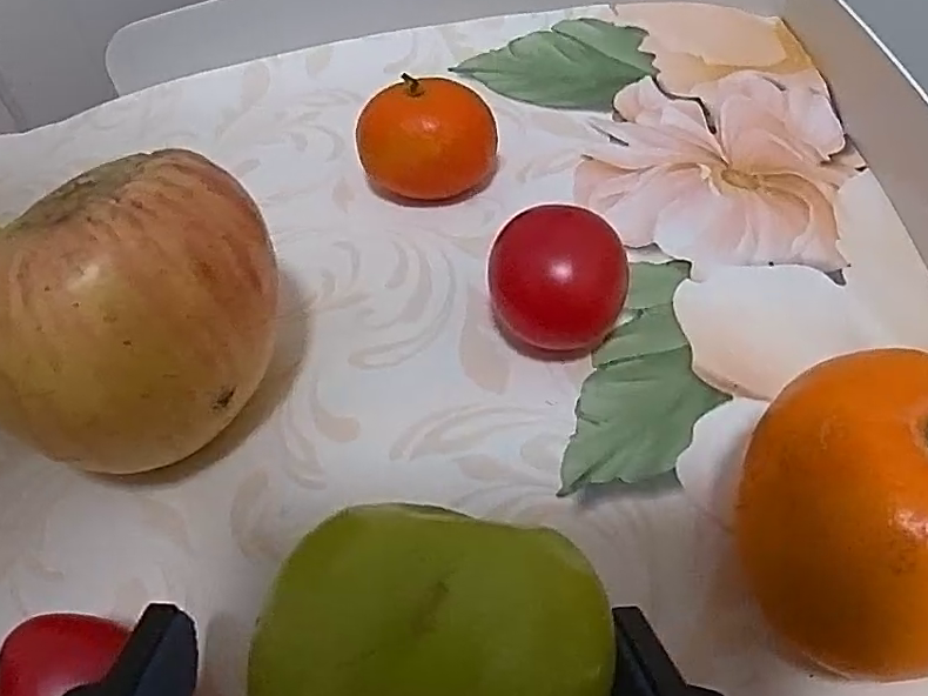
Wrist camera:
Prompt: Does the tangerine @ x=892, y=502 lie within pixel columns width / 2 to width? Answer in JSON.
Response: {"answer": "yes"}

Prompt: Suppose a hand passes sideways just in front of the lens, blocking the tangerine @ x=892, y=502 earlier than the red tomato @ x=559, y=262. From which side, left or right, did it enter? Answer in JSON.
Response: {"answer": "right"}

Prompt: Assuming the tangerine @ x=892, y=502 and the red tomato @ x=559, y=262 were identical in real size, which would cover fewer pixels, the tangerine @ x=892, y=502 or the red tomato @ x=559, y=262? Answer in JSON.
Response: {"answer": "the red tomato"}

